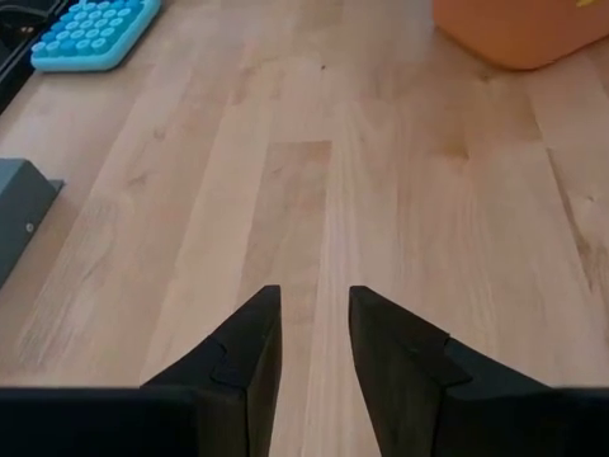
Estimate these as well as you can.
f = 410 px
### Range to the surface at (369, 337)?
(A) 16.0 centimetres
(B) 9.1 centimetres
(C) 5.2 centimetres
B

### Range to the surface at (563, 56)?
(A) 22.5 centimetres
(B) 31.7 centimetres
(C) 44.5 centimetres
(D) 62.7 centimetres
B

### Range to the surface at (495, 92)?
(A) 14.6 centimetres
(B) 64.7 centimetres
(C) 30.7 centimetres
C

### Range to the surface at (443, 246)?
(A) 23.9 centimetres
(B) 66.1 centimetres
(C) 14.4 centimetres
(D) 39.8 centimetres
A

